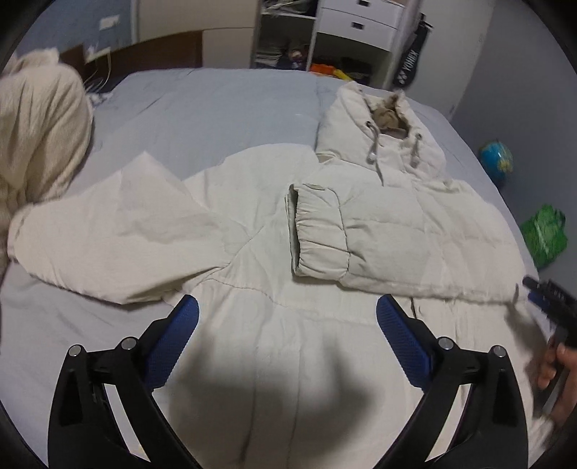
Q: How far back is point (97, 223) relative to point (239, 397), as seen by the camera?
1. 167 mm
2. 78 mm
A: 2
Q: Find which of point (169, 147) and point (325, 288) lies farther from the camera.
1. point (169, 147)
2. point (325, 288)
A: 1
Q: I want to know how far point (304, 245) is from the camera.
1. 204 mm
2. 371 mm
A: 1
